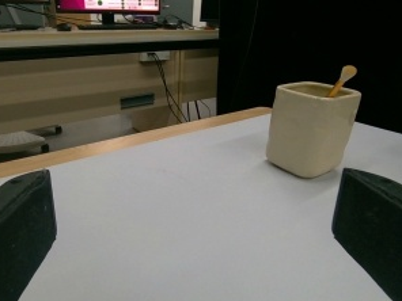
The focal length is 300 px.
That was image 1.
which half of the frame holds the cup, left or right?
right
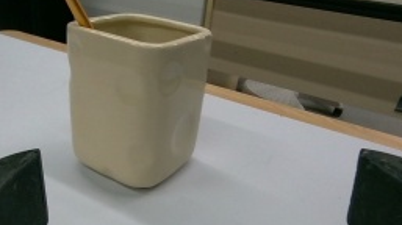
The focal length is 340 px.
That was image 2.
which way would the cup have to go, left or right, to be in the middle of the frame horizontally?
right
